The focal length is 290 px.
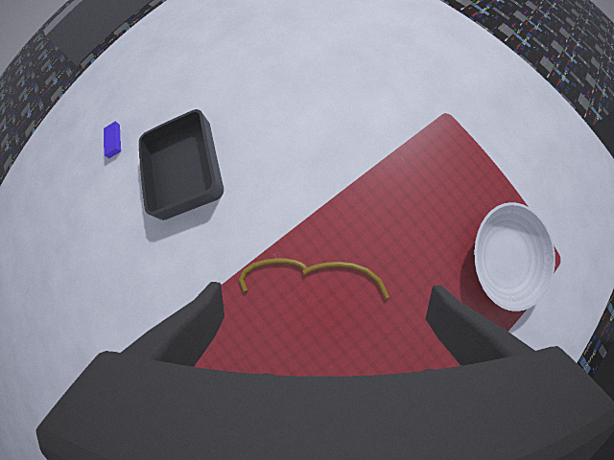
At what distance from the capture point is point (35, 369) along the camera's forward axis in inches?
11.45

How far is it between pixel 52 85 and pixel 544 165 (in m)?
2.972

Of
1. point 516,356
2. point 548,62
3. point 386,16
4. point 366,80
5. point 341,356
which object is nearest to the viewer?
point 516,356

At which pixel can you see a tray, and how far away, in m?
(178, 166), 0.325 m

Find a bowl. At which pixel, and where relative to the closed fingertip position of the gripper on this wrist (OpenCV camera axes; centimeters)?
[514,256], offset (22.9, -0.1, 15.5)

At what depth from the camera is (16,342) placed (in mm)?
302

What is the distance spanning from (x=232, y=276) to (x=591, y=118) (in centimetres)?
229.9

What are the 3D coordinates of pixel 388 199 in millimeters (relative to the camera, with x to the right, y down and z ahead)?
(86, -32, 300)

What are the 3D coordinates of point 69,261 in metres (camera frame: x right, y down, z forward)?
(-0.341, 0.045, 0.318)

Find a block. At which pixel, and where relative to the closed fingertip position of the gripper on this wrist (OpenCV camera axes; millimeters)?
[111,140], offset (-285, -158, 216)

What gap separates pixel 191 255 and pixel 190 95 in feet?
0.724

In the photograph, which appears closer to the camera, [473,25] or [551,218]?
[551,218]

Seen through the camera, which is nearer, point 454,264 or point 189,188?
point 454,264

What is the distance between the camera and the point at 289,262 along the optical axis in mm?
290

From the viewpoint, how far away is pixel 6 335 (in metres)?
0.305

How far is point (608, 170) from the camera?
0.933 ft

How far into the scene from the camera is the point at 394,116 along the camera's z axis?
32.0cm

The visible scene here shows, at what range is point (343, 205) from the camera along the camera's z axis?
302 millimetres

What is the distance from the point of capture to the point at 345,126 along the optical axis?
1.055ft

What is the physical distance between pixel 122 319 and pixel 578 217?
24.31 inches
